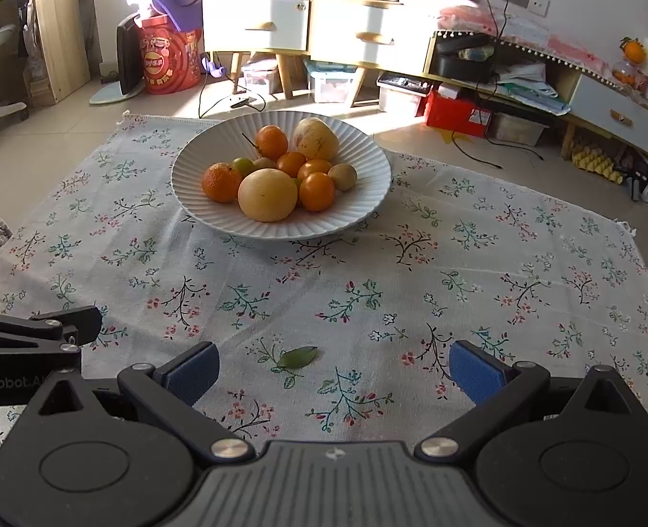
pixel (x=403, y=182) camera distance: 0.375 m
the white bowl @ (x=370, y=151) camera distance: 0.353 m
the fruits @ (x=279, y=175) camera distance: 0.289 m
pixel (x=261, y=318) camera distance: 0.261 m
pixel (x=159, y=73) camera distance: 1.154 m
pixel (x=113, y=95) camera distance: 1.215 m
